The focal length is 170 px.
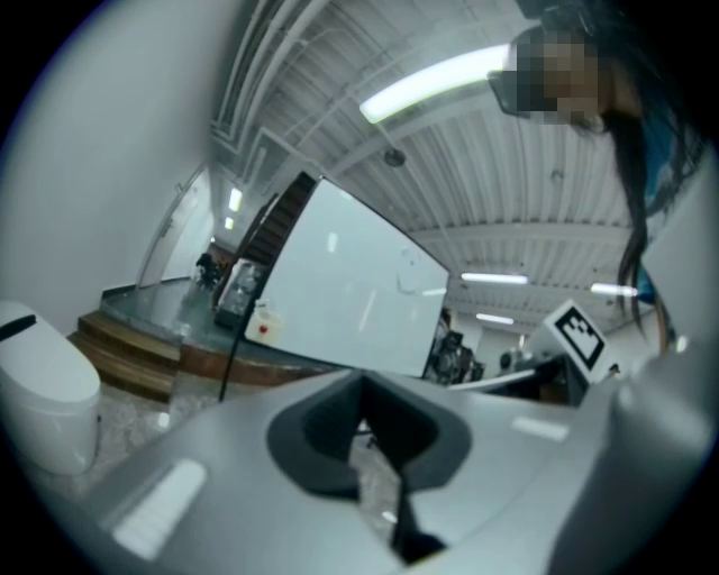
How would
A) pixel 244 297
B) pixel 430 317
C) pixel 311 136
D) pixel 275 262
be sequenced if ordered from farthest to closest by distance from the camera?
pixel 244 297 → pixel 311 136 → pixel 430 317 → pixel 275 262

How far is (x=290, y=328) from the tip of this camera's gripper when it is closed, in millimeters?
751

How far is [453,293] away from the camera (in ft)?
13.45

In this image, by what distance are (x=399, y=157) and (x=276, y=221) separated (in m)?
2.31

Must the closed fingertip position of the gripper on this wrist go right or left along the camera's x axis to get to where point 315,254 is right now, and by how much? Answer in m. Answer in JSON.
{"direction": "left", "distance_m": 0.241}

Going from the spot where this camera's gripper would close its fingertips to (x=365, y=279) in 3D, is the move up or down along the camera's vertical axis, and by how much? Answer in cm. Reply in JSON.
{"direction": "up", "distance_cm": 9.7}

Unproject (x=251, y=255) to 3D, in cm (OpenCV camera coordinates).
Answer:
(-219.1, -62.1, 299.3)

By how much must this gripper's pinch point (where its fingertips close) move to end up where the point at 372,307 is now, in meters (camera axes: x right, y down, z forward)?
(0.057, 0.068, 0.885)

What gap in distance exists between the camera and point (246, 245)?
2.99 m

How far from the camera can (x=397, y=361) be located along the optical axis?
3.597 feet

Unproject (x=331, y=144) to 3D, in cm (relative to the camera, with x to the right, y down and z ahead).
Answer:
(-37.6, -181.9, 176.9)

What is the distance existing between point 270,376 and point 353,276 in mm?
1667

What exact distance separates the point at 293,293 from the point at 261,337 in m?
0.25

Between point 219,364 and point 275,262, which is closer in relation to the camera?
point 275,262

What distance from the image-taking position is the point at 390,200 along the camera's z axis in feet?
8.26

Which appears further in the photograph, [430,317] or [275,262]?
[430,317]

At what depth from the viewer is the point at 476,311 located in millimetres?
3967

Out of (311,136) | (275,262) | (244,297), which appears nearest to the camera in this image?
(275,262)

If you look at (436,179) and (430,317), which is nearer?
(430,317)

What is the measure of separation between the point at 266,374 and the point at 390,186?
115.89 inches

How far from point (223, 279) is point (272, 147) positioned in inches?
100.71

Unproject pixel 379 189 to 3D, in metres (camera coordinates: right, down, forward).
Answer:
(0.267, -1.481, 2.355)

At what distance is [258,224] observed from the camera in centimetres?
302.8

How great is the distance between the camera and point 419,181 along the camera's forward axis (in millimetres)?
1952

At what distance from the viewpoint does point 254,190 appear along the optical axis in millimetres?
2779

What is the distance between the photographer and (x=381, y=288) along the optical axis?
40.43 inches

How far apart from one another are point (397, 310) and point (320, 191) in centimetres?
85.4
